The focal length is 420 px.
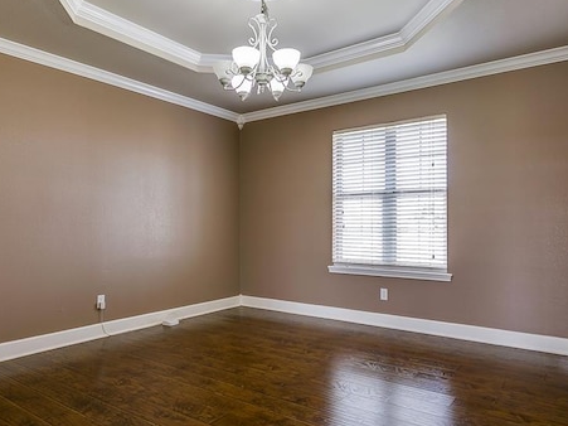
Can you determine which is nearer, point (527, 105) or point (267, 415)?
point (267, 415)

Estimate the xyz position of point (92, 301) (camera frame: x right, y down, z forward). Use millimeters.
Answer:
(-1834, 850, 3865)

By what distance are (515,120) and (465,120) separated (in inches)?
16.4

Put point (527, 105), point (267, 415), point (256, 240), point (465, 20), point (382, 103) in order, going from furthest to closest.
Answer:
point (256, 240), point (382, 103), point (527, 105), point (465, 20), point (267, 415)

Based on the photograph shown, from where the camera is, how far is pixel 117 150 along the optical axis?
4.17 m

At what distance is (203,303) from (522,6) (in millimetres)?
4153

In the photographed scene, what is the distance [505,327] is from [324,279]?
189cm

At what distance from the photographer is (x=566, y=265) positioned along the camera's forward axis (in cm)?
357

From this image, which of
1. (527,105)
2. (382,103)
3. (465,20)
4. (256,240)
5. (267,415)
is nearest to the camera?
(267,415)

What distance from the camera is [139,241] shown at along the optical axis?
433cm

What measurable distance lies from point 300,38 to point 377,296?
2690 mm

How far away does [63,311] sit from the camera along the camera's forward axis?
143 inches

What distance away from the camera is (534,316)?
3668mm

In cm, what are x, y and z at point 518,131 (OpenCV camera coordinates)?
(205, -71, 383)

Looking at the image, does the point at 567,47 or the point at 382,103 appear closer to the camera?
the point at 567,47

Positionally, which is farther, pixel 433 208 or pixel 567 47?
pixel 433 208

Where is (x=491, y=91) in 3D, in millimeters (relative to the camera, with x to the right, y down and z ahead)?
(1889, -1103, 3974)

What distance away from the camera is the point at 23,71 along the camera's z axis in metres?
3.45

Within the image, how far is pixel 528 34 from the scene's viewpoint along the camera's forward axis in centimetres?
337

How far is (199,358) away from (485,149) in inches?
124

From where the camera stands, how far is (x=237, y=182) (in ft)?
18.5

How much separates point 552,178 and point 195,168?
361cm

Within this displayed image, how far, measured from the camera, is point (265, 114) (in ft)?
17.8
